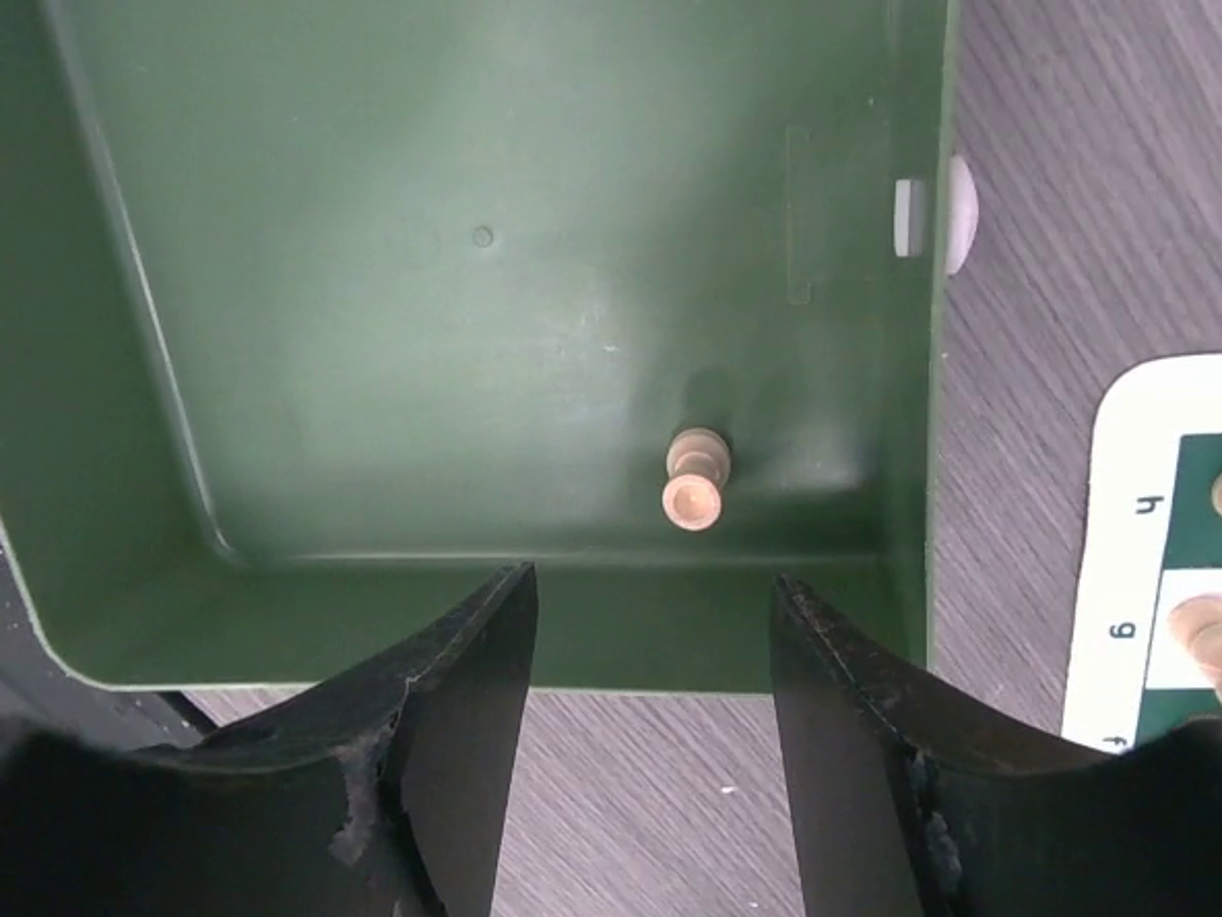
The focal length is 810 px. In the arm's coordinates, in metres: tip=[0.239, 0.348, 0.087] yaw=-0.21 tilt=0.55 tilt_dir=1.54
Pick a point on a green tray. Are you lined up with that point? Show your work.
Green tray: at (378, 288)
Where the gripper would land: (671, 516)
Error right in the picture ≈ -0.077 m
Error up in the picture ≈ 0.049 m
Picture right, in the arm's axes = (cos(yaw), sin(yaw)) = (cos(-0.21), sin(-0.21)) = (0.978, -0.208)
Picture up, in the arm's axes = (-sin(yaw), cos(yaw)) = (0.208, 0.978)
Move = error right * picture right + error up * picture up = -0.077 * (0.978, -0.208) + 0.049 * (0.208, 0.978) = (-0.065, 0.064) m
New position = tip + move = (0.239, 0.348) + (-0.065, 0.064) = (0.174, 0.412) m
Distance to move = sqrt((-0.065)^2 + 0.064^2) = 0.091 m
Lined up (within 0.02 m)? 0.091 >= 0.02, so no
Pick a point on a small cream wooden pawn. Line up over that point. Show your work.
Small cream wooden pawn: at (698, 453)
Where the gripper would land: (671, 516)
Error right in the picture ≈ 0.005 m
Error up in the picture ≈ 0.011 m
Picture right, in the arm's axes = (cos(yaw), sin(yaw)) = (cos(-0.21), sin(-0.21)) = (0.978, -0.208)
Picture up, in the arm's axes = (-sin(yaw), cos(yaw)) = (0.208, 0.978)
Move = error right * picture right + error up * picture up = 0.005 * (0.978, -0.208) + 0.011 * (0.208, 0.978) = (0.007, 0.010) m
New position = tip + move = (0.239, 0.348) + (0.007, 0.010) = (0.246, 0.358) m
Distance to move = sqrt(0.007^2 + 0.010^2) = 0.012 m
Lined up already (within 0.02 m)? 0.012 < 0.02, so yes
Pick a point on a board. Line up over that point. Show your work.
Board: at (1185, 418)
Where the gripper would land: (671, 516)
Error right in the picture ≈ 0.121 m
Error up in the picture ≈ 0.021 m
Picture right, in the arm's axes = (cos(yaw), sin(yaw)) = (cos(-0.21), sin(-0.21)) = (0.978, -0.208)
Picture up, in the arm's axes = (-sin(yaw), cos(yaw)) = (0.208, 0.978)
Move = error right * picture right + error up * picture up = 0.121 * (0.978, -0.208) + 0.021 * (0.208, 0.978) = (0.123, -0.005) m
New position = tip + move = (0.239, 0.348) + (0.123, -0.005) = (0.362, 0.343) m
Distance to move = sqrt(0.123^2 + (-0.005)^2) = 0.123 m
Lined up already (within 0.02 m)? 0.123 >= 0.02, so no
